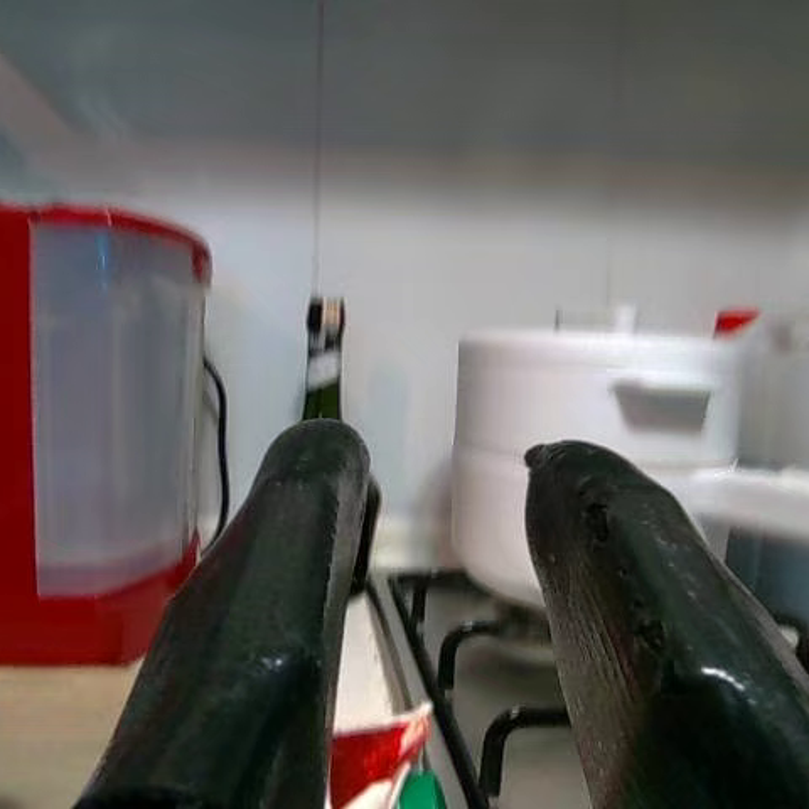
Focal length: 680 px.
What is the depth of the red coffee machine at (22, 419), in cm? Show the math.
Actual size: about 27.0 cm
Edge pixels: (13, 661), (31, 208)
Size in pixels = sqrt((31 - 13)^2 + (661 - 208)^2) = 453 px
Distance from the camera = focal length * actual size / size in pixels = 680 * 27.0 / 453 = 40.5 cm
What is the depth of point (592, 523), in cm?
7.6
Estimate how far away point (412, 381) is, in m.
0.660
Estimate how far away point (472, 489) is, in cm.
47.3
